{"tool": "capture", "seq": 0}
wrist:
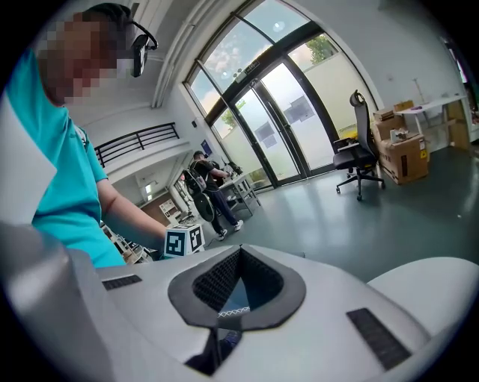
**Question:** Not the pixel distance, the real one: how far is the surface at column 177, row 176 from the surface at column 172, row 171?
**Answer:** 0.35 meters.

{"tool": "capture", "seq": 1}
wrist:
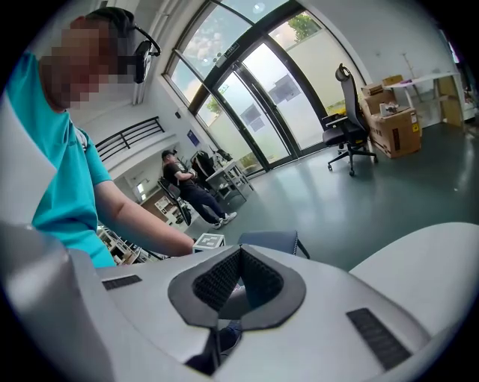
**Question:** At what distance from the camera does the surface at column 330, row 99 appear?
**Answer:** 1.27 meters.

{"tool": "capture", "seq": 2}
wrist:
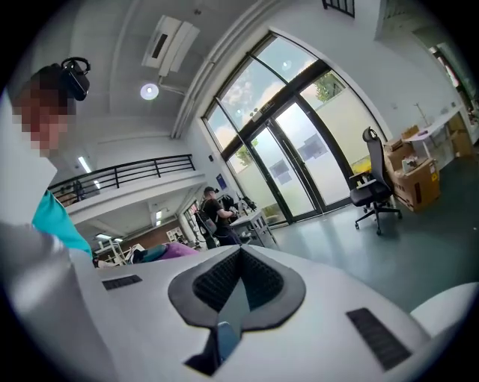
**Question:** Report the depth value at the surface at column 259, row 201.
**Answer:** 3.03 meters.

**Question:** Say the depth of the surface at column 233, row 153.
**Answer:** 3.10 meters.

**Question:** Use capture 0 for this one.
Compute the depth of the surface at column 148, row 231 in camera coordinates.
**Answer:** 0.24 meters.

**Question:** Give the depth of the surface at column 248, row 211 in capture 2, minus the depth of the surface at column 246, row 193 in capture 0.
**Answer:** 0.44 meters.

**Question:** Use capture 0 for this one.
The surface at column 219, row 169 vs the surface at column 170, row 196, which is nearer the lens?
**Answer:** The surface at column 219, row 169.

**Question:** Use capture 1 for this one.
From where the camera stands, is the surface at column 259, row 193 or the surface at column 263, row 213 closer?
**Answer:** The surface at column 263, row 213.

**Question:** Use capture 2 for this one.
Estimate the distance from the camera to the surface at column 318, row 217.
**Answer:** 2.04 meters.

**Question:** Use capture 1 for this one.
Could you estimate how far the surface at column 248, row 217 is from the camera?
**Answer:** 1.67 meters.

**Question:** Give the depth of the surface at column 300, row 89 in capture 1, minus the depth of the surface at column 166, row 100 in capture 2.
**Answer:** -1.56 meters.

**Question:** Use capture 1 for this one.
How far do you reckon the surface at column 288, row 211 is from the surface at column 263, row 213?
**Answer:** 0.37 meters.

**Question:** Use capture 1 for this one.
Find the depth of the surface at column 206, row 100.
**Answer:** 2.28 meters.

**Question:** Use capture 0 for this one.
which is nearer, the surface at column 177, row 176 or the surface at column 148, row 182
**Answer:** The surface at column 148, row 182.

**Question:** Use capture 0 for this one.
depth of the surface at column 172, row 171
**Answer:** 4.83 meters.

